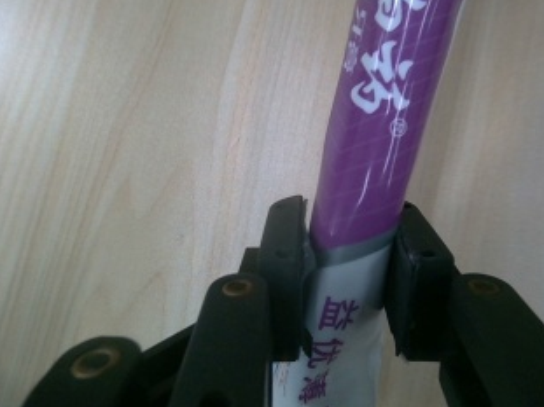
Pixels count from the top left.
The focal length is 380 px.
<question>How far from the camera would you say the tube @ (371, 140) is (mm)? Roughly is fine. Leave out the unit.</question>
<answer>71</answer>
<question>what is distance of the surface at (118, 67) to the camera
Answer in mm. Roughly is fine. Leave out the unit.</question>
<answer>155</answer>
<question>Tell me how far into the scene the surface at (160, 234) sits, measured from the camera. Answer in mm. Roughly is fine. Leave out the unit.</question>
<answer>144</answer>
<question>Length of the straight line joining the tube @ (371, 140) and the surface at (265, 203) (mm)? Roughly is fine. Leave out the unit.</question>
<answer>70</answer>
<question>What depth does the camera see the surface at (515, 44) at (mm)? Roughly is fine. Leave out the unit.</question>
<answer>126</answer>
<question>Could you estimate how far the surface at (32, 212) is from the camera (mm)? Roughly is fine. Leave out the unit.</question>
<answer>155</answer>
